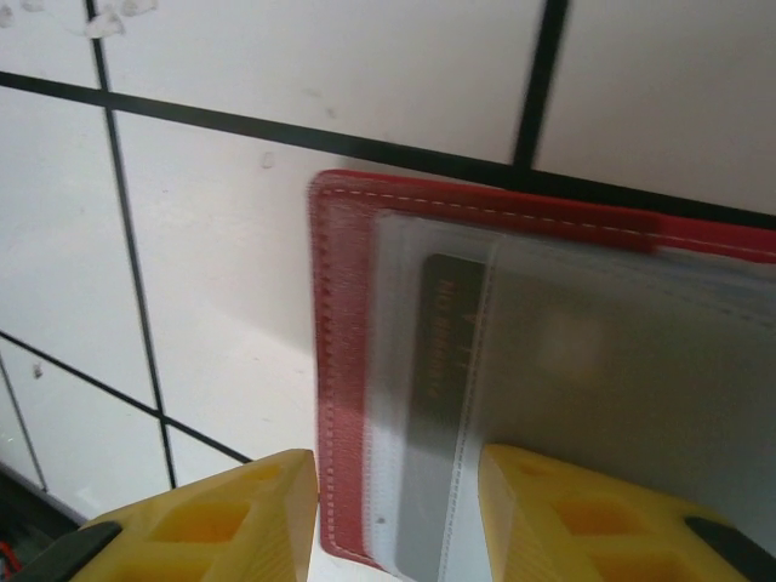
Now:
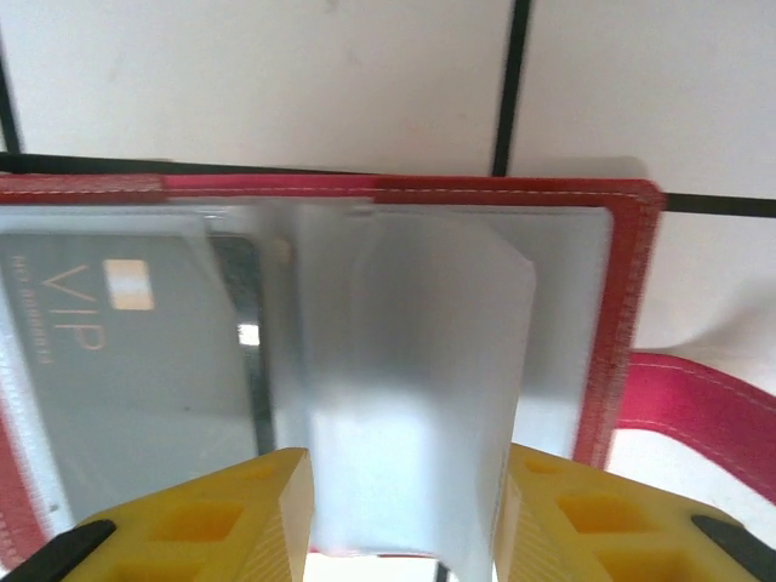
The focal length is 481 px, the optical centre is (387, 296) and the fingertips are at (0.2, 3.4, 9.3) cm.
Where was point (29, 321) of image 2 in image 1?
[432, 351]
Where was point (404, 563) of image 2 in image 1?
out of view
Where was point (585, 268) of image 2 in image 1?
out of view
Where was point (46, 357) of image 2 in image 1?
[433, 389]
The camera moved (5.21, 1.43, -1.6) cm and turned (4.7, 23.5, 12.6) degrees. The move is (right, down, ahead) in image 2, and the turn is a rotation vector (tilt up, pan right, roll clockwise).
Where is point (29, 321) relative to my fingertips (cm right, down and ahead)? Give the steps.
In image 1: (432, 351)
Lens distortion: small
With the camera's turn undone = (432, 351) rotated by (-4.7, -23.5, -12.6) degrees = (247, 406)
Shift in x = 247 - 29 = 218 px
Pixels from centre = 247 - 387 = -140 px
Depth = (focal length * move right - pixels from centre * move ahead) / shift = (481 * 5.21 - (-140) * (-1.6)) / 218 = (2506.01 - 224) / 218 = 2282.01 / 218 = 10.5 cm
Right of the camera = (x - centre x) * depth / focal length = (29 - 387) * 10.5 / 481 = -7.8 cm
Down from the camera = (y - centre y) * depth / focal length = (321 - 296) * 10.5 / 481 = 0.5 cm
From the fingertips = (right, down, depth) - fingertips = (-7.8, 0.5, 10.5) - (0.2, 3.4, 9.3) = (-8.0, -2.9, 1.2) cm
Would closing now pinch that exact spot? no
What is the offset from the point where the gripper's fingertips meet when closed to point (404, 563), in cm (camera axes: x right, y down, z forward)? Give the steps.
In image 1: out of view, so can't triangulate
Estimated depth ≈ 14.1 cm
Right of the camera = (x - centre x) * depth / focal length = (404 - 387) * 14.1 / 481 = 0.5 cm
Down from the camera = (y - centre y) * depth / focal length = (563 - 296) * 14.1 / 481 = 7.8 cm
From the fingertips = (right, down, depth) - fingertips = (0.5, 7.8, 14.1) - (0.2, 3.4, 9.3) = (0.3, 4.4, 4.8) cm
Would closing now pinch that exact spot? no
